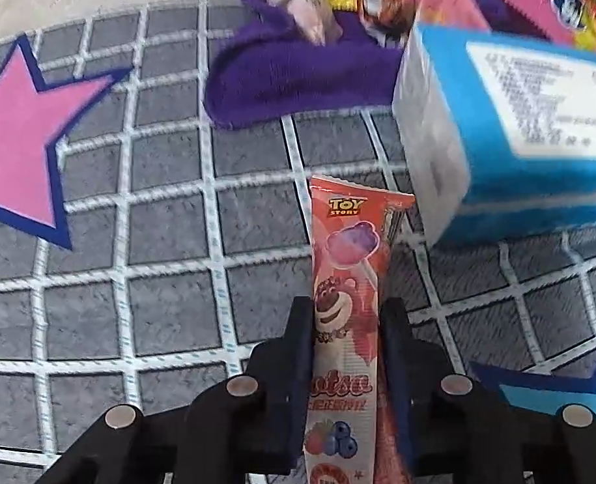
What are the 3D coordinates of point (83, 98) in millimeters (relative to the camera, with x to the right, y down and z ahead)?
(-131, -81, 203)

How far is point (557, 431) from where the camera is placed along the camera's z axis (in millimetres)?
61

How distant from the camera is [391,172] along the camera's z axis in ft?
0.62

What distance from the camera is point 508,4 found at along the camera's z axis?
19.2cm

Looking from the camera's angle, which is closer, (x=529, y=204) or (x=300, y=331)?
(x=300, y=331)

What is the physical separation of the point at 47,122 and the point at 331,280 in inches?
7.61

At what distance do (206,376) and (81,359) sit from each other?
0.178ft

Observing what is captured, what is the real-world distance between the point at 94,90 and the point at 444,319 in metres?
0.23

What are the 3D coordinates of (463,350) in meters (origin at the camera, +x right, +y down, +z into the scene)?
(0.066, 0.045, 0.149)

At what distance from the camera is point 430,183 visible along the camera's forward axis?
16.1cm

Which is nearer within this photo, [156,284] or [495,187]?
[495,187]

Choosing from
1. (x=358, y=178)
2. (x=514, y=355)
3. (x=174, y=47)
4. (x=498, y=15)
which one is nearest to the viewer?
(x=514, y=355)

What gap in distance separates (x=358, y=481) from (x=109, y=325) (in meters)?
0.11

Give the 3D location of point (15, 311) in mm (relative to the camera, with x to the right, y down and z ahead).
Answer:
(-128, 34, 146)

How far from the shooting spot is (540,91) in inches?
5.49

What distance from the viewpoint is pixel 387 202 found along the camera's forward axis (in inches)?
5.12

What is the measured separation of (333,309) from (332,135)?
0.11 meters

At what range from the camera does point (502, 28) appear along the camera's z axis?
9.96 inches

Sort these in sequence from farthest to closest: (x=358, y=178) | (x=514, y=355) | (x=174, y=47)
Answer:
(x=174, y=47) → (x=358, y=178) → (x=514, y=355)

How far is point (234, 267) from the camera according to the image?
0.533ft

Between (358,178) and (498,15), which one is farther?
(498,15)

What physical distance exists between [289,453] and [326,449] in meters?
0.03

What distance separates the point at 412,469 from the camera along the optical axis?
68 millimetres
